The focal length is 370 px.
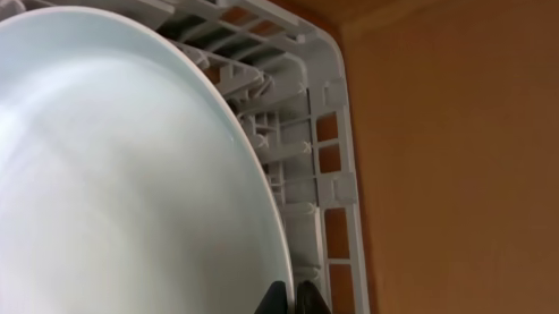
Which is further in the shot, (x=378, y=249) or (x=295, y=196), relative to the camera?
(x=378, y=249)

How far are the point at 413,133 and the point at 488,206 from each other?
0.132 m

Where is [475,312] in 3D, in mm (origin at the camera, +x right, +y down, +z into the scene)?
(239, 189, 434)

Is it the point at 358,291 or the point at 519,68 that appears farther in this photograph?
the point at 519,68

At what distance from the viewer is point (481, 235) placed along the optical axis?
432mm

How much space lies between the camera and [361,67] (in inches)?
21.82

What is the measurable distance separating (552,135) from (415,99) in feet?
0.541

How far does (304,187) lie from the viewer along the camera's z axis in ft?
1.263

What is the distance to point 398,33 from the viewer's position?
0.515 metres

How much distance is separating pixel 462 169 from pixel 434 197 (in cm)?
5.0

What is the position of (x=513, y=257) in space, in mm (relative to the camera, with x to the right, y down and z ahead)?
(269, 116, 409)

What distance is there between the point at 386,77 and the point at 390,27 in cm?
7.1

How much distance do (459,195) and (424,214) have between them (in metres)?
0.053

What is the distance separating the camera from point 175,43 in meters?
0.323

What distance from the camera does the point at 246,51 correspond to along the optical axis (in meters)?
0.363

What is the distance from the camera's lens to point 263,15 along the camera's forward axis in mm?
310

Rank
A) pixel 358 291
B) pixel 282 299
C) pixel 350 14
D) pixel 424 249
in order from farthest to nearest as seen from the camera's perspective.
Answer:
pixel 350 14
pixel 424 249
pixel 358 291
pixel 282 299

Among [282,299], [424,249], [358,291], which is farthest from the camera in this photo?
[424,249]

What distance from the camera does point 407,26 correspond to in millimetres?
506

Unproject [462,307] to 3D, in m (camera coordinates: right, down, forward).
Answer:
(0.228, 0.188, 0.445)

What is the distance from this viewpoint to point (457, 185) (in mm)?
454

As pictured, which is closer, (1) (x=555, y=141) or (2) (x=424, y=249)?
(1) (x=555, y=141)

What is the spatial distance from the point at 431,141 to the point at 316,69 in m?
0.203
